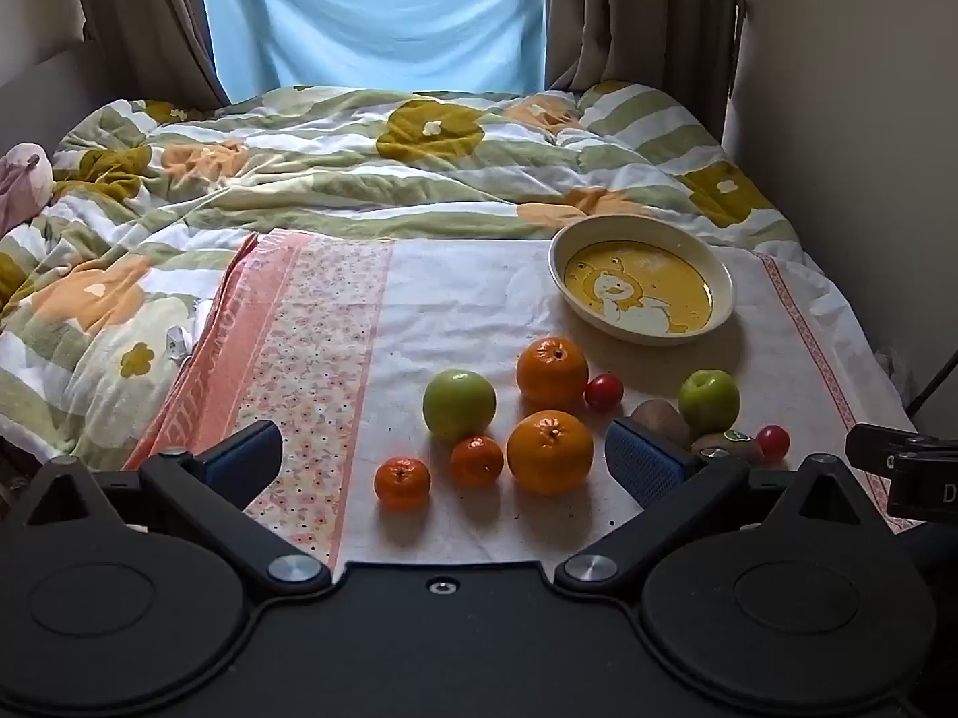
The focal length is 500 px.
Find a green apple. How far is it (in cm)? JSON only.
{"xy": [459, 400], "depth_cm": 35.7}
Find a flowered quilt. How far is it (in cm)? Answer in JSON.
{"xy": [67, 336], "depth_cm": 68.8}
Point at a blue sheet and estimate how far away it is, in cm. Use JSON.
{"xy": [400, 5], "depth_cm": 142.4}
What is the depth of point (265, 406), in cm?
40.6
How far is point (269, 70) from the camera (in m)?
1.558
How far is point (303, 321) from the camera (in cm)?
48.1
